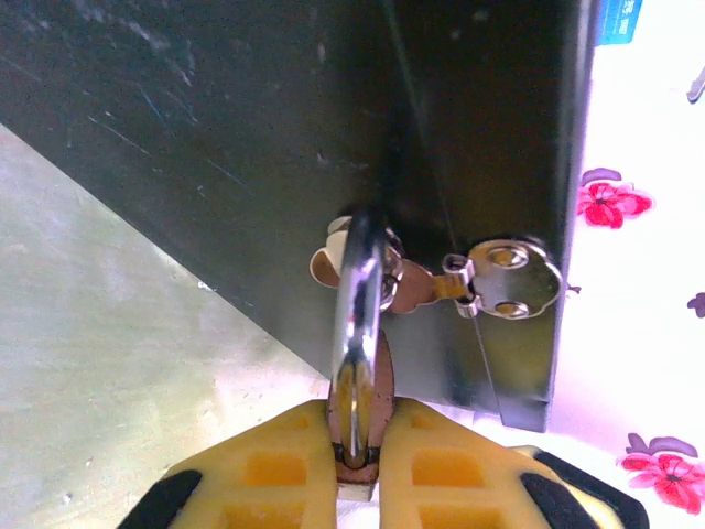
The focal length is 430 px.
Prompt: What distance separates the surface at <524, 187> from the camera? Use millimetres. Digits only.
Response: 51

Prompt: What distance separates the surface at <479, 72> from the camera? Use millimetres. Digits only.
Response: 40

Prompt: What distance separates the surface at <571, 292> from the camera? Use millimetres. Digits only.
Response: 599

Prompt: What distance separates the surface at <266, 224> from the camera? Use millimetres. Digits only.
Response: 74

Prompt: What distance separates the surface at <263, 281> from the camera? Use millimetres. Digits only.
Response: 97

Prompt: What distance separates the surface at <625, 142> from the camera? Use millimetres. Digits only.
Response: 593

